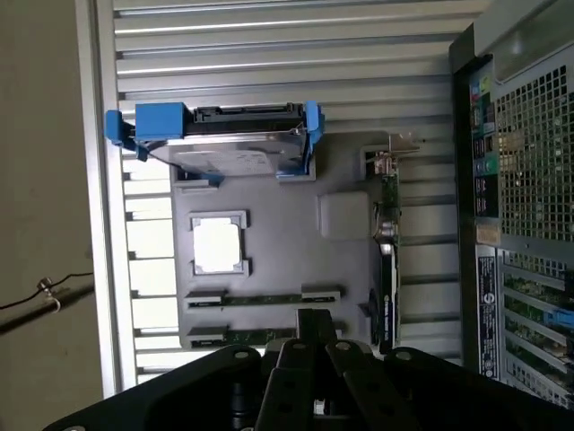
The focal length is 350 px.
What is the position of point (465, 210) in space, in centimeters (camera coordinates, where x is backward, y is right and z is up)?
(-33.5, 17.0, 0.9)

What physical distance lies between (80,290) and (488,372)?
61.2 centimetres

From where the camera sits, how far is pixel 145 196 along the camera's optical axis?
35.7cm

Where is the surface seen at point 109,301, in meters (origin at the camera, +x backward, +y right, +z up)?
(-0.359, -0.181, -0.084)

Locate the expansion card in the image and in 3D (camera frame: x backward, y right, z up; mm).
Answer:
(386, 270), at (-273, 77, -39)

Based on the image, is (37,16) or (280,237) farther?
(37,16)

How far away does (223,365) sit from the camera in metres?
0.097

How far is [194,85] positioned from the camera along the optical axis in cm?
35.3

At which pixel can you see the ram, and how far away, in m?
(265, 297), 0.345 m

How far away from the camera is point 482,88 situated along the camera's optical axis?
1.007 ft

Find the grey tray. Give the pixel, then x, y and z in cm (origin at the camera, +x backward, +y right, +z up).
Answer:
(277, 224), at (-34.6, -0.9, -0.5)

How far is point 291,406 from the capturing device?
7.6cm

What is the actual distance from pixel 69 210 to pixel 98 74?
1040 mm

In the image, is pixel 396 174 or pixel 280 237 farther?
pixel 280 237

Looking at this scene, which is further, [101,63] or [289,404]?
[101,63]

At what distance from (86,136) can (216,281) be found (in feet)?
0.643

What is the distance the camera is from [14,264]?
1.246m

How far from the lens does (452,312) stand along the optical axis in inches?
13.97

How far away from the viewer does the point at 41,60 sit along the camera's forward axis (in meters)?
1.217

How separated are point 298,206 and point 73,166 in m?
1.165

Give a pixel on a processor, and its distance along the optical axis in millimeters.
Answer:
[219, 244], 334 millimeters
